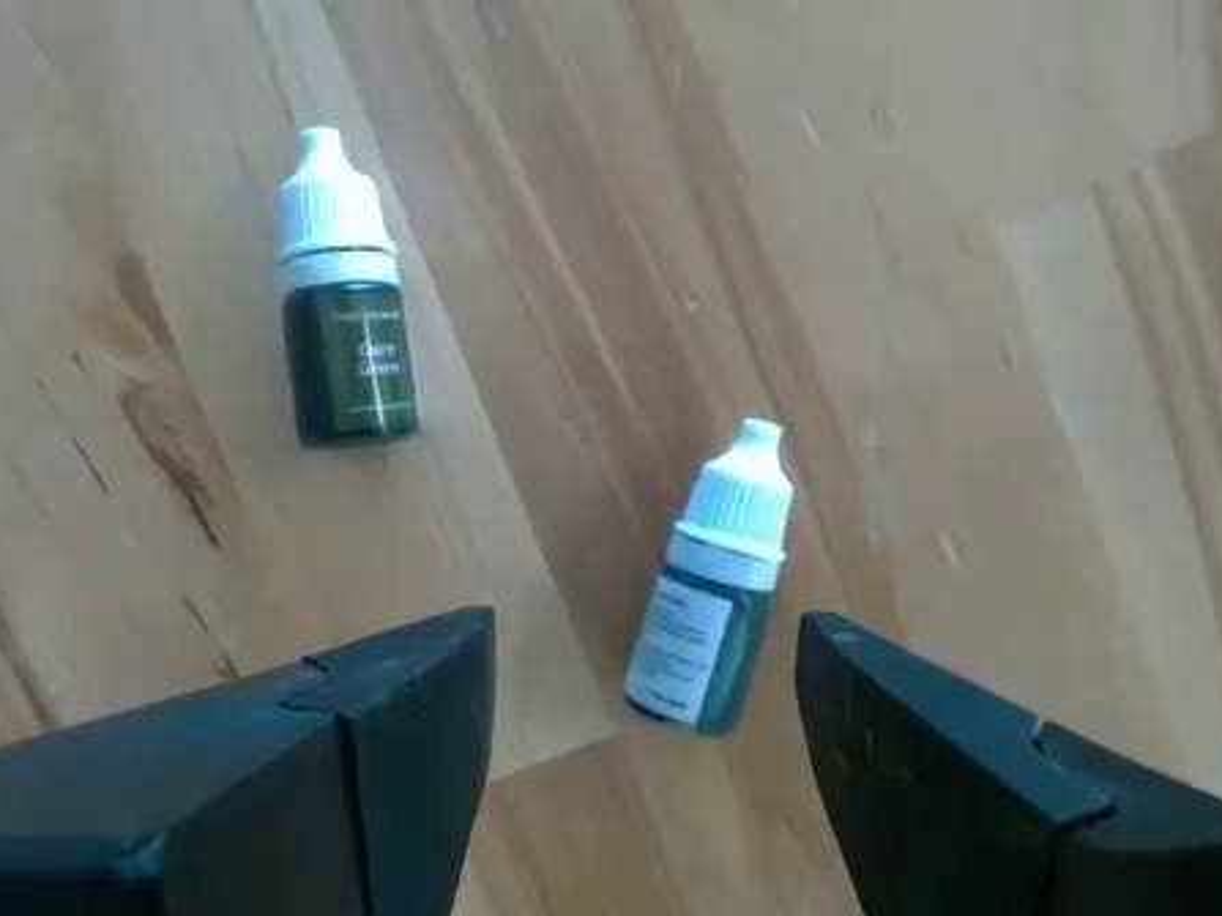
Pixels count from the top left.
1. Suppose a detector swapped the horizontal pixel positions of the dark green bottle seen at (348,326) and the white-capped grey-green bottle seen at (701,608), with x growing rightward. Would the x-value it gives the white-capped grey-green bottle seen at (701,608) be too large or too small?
Too small.
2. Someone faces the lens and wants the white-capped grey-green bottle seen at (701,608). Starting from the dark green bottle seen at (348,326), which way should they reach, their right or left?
Left.
